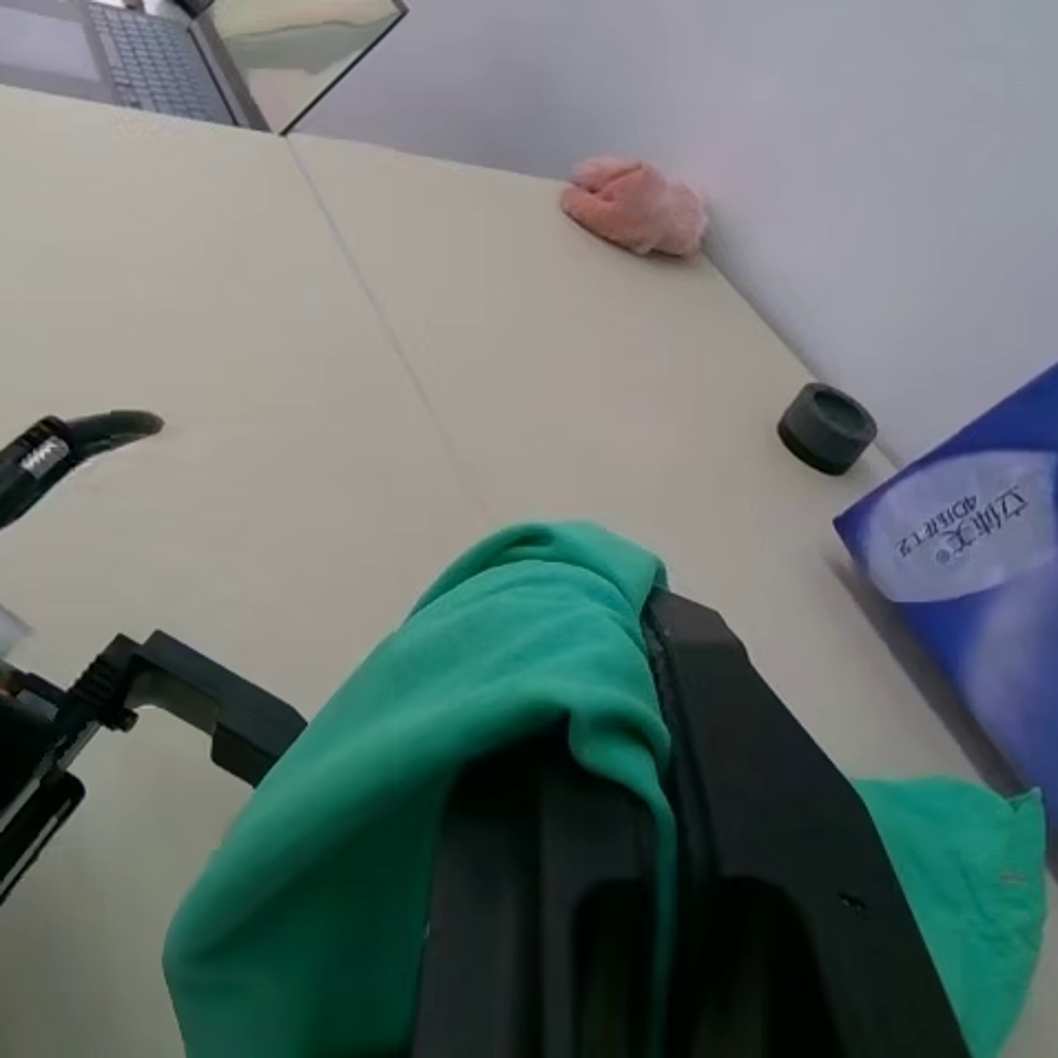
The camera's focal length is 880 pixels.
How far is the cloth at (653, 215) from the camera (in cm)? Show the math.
True size ~ 12.9 cm
Edge pixels: (573, 175), (700, 238)
Size in the image = sqrt((700 - 573)**2 + (238 - 175)**2) = 142 px
Depth = focal length * true size / size in the image = 880 * 12.9 / 142 = 79.9 cm
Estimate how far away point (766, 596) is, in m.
0.511
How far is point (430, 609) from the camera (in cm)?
8.9
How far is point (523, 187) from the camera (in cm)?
77.9
